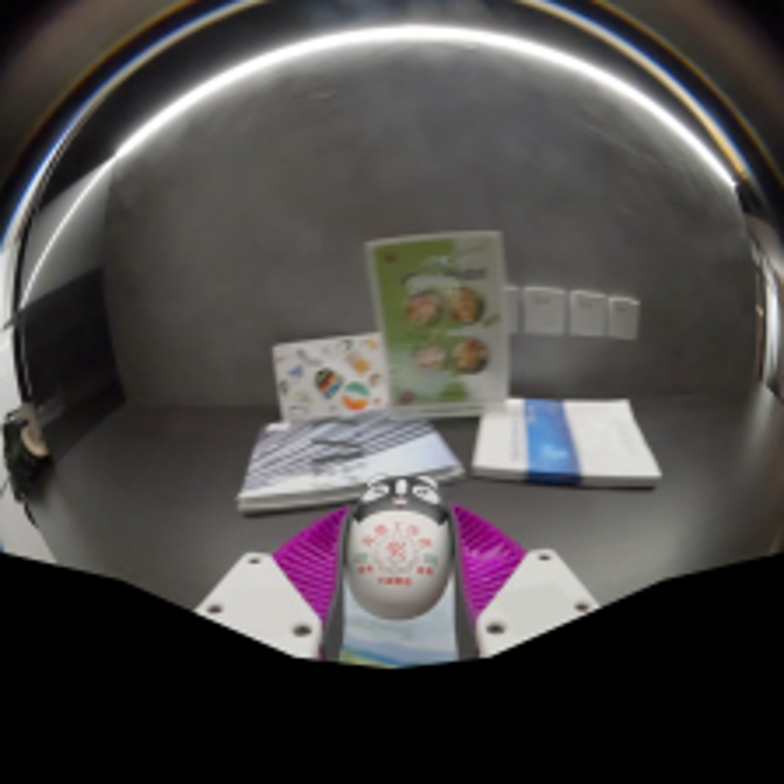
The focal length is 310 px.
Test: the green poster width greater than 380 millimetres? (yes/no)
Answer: no
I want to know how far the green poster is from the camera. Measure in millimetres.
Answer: approx. 470 millimetres
